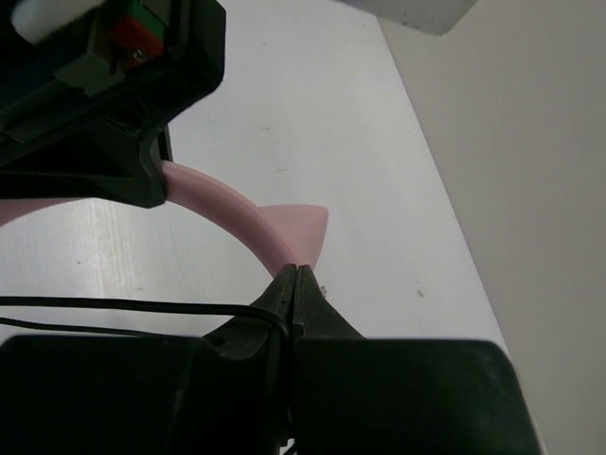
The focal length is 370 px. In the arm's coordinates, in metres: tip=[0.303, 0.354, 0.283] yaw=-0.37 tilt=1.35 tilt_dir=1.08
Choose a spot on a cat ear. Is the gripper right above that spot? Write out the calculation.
Cat ear: at (301, 223)
Spot straight below the gripper: (170, 346)
Error right in the picture: about 0.013 m
Error up in the picture: about 0.034 m
Picture right, in the arm's axes = (cos(yaw), sin(yaw)) = (cos(-0.37), sin(-0.37)) = (0.932, -0.362)
Picture up, in the arm's axes = (-sin(yaw), cos(yaw)) = (0.362, 0.932)
Move = error right * picture right + error up * picture up = 0.013 * (0.932, -0.362) + 0.034 * (0.362, 0.932) = (0.024, 0.027) m
New position = tip + move = (0.303, 0.354) + (0.024, 0.027) = (0.327, 0.381) m
Distance to move = sqrt(0.024^2 + 0.027^2) = 0.036 m
Lined up (within 0.02 m)? 0.036 >= 0.02, so no
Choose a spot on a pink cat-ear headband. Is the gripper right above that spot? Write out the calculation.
Pink cat-ear headband: at (282, 234)
Spot straight below the gripper: (170, 346)
Error right in the picture: about 0.002 m
Error up in the picture: about 0.024 m
Picture right, in the arm's axes = (cos(yaw), sin(yaw)) = (cos(-0.37), sin(-0.37)) = (0.932, -0.362)
Picture up, in the arm's axes = (-sin(yaw), cos(yaw)) = (0.362, 0.932)
Move = error right * picture right + error up * picture up = 0.002 * (0.932, -0.362) + 0.024 * (0.362, 0.932) = (0.011, 0.022) m
New position = tip + move = (0.303, 0.354) + (0.011, 0.022) = (0.314, 0.376) m
Distance to move = sqrt(0.011^2 + 0.022^2) = 0.025 m
Lined up (within 0.02 m)? 0.025 >= 0.02, so no
